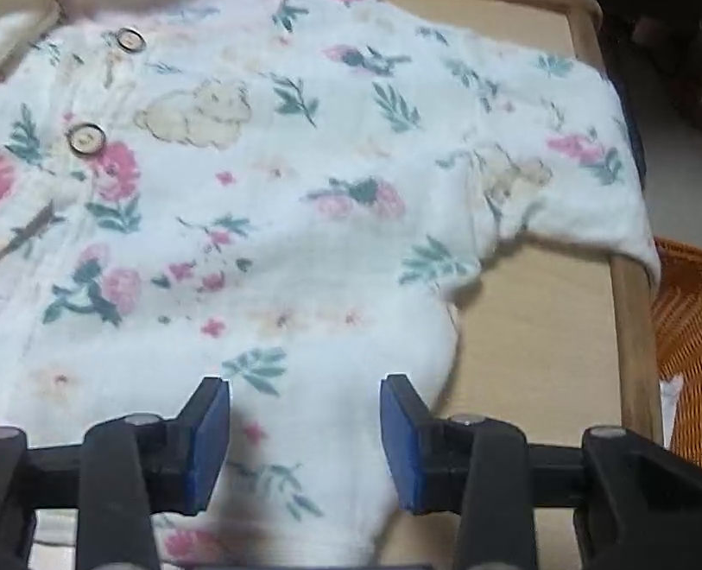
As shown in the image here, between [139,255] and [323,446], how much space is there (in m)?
0.091

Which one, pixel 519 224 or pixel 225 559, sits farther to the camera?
pixel 519 224

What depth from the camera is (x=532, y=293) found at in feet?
0.710

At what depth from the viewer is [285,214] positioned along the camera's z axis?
0.219m

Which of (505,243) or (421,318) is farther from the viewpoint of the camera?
(505,243)

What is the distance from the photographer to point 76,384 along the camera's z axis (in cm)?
17.8

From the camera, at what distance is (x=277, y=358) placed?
0.616 ft

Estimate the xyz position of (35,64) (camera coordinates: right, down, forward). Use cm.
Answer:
(-15.0, -10.4, 26.7)

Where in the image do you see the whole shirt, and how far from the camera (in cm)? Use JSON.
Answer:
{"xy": [213, 180], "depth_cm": 22.9}

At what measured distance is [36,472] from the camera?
0.261ft

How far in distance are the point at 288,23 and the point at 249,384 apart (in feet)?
0.640

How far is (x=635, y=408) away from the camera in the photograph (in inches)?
7.51

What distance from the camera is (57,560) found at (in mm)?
139

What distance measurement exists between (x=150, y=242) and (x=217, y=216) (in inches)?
1.00

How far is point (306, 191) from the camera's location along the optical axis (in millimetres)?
233

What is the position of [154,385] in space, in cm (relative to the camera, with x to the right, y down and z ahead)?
(-5.7, 3.0, 18.0)

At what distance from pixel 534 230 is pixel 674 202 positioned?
2.629 feet

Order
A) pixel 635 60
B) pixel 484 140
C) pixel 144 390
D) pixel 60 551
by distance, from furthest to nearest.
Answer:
pixel 635 60 → pixel 484 140 → pixel 144 390 → pixel 60 551
